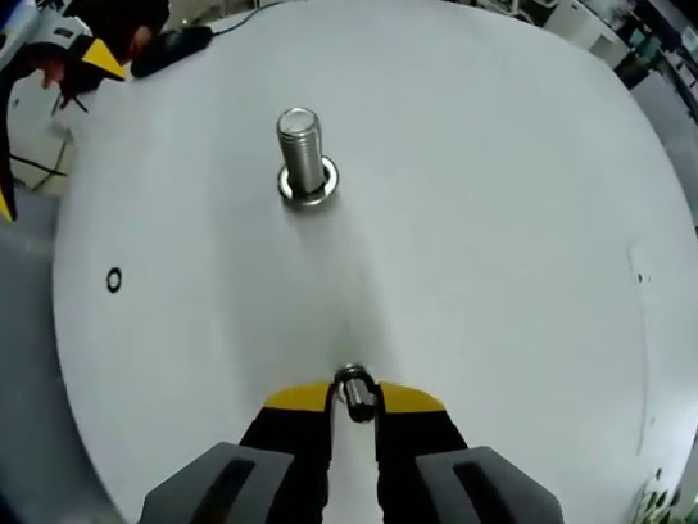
Distance of the spot at pixel 483,91 from the lens (centimetres)?
20.7 centimetres
Any idea how far the spot at pixel 374,270 is from the spot at pixel 194,292 (centimetres)?
11.2 centimetres
Is it the spot at pixel 374,270 or the spot at pixel 385,117 that's farther from the camera?
the spot at pixel 385,117
